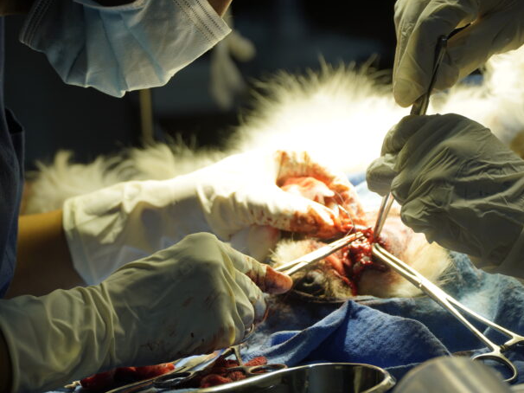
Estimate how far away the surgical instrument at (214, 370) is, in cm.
142.0
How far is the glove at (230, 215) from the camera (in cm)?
156.0
